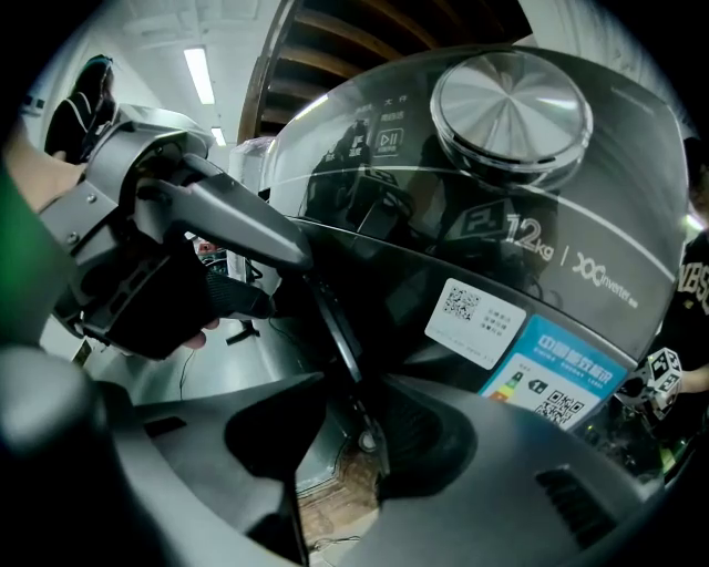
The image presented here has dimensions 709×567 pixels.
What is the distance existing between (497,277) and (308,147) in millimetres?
177

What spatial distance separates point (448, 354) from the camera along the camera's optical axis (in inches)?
3.04

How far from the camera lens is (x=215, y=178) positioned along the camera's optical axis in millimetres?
63

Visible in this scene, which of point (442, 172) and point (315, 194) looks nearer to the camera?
point (442, 172)

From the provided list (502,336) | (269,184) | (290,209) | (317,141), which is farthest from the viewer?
(269,184)

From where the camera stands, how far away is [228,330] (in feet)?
2.957

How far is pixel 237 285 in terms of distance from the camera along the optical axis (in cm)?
12.3

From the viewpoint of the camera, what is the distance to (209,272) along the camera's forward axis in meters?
0.106

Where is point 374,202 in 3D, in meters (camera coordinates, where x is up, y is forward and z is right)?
(0.056, 0.099, 0.013)

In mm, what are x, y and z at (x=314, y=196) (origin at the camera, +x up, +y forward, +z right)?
(84, 135, -36)

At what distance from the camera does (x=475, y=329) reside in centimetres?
6.6

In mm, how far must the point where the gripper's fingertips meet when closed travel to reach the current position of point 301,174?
170

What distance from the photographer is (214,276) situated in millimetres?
109

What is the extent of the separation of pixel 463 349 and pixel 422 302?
31 millimetres

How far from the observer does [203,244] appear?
3.698 feet

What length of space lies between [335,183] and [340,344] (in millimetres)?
117

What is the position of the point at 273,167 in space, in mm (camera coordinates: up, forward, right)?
(164, 182, -109)

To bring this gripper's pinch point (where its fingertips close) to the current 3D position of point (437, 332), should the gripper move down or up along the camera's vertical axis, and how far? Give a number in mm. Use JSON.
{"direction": "up", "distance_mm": 31}

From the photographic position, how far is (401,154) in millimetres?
73

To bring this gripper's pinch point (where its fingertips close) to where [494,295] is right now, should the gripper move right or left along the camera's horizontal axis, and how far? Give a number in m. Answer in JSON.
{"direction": "right", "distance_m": 0.066}

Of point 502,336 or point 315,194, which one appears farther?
point 315,194

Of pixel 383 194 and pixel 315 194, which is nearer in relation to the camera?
pixel 383 194

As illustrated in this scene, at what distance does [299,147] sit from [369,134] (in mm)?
94

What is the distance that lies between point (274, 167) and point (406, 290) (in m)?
0.226

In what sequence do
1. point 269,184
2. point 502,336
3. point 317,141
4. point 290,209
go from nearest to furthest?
point 502,336
point 317,141
point 290,209
point 269,184

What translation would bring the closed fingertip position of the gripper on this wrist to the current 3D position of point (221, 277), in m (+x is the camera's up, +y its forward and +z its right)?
(0.064, 0.007, -0.100)

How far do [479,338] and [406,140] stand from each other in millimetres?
106
